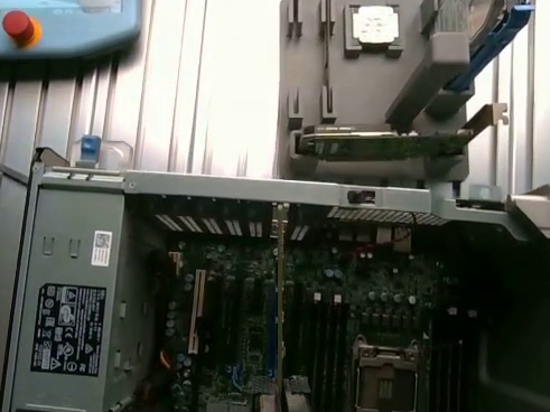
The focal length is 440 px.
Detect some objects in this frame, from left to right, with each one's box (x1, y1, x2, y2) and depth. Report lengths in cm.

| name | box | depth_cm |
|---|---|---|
| clear plastic container | [71, 135, 133, 170] | 33.4 |
| silver CPU chip | [353, 6, 399, 45] | 48.8 |

